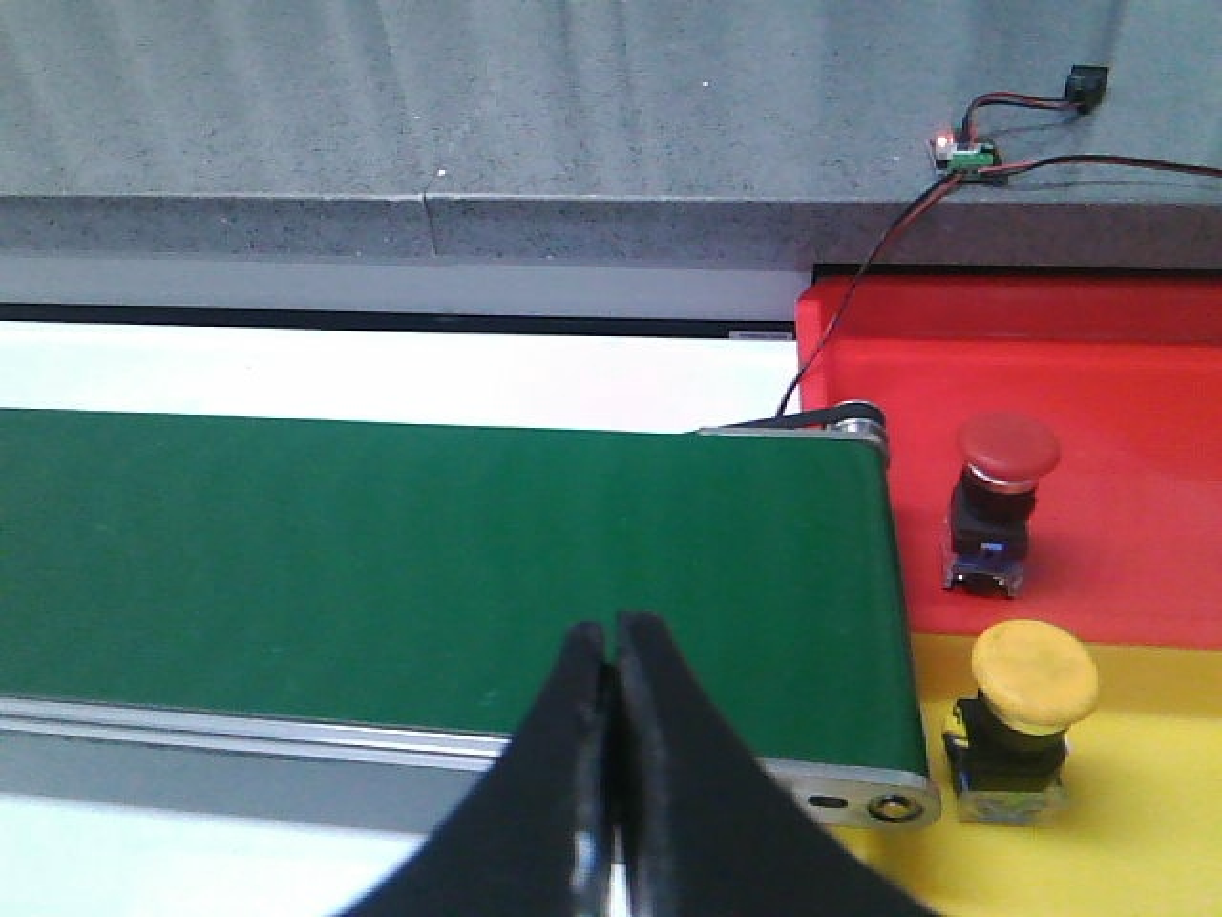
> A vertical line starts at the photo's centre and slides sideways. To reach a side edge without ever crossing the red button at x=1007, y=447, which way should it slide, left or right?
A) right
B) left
B)
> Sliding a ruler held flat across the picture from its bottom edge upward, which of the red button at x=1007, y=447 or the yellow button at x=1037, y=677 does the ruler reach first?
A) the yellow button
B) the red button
A)
